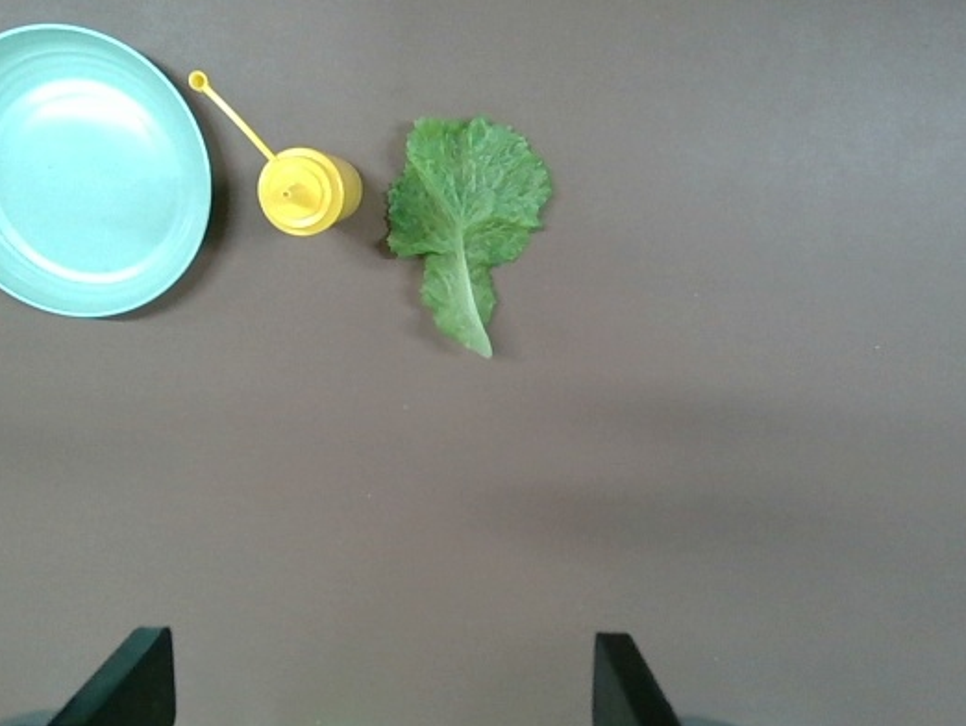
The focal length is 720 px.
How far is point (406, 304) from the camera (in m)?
0.56
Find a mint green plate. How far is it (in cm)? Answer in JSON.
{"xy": [69, 171], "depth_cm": 52.1}
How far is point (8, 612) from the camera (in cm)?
62.4
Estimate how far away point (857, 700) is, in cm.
65.7
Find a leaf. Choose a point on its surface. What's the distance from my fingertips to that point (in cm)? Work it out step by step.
Where the fingertips would meet: pixel (390, 649), depth: about 16.4 cm
Leaf: pixel (472, 189), depth: about 51.5 cm
Forward = object depth - fingertip depth = 51.5 - 16.4 = 35.1 cm
Right of the fingertips: about 3.6 cm
Down from the fingertips: about -20.3 cm
Straight-line distance = sqrt(forward^2 + right^2 + down^2) = sqrt(35.1^2 + 3.6^2 + (-20.3)^2) = 40.7 cm
